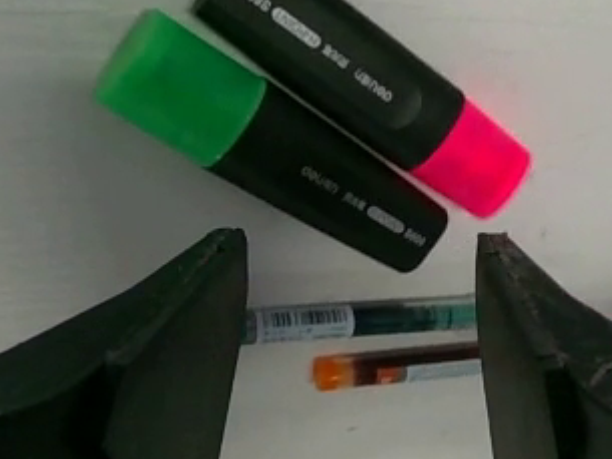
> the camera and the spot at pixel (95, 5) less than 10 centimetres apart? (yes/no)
no
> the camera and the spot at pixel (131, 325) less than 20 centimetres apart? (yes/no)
yes
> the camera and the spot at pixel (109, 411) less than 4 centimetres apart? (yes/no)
no
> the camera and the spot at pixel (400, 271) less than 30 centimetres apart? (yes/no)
yes
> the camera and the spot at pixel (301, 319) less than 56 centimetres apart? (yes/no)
yes
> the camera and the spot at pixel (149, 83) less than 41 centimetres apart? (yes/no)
yes
